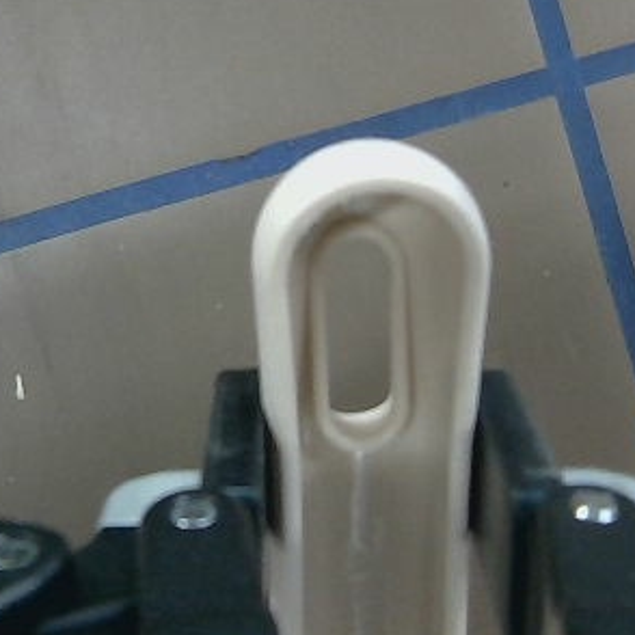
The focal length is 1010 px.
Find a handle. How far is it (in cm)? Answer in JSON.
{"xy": [368, 551], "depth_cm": 15.8}
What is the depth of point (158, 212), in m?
0.328
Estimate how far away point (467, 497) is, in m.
0.147
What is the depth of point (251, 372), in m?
0.153
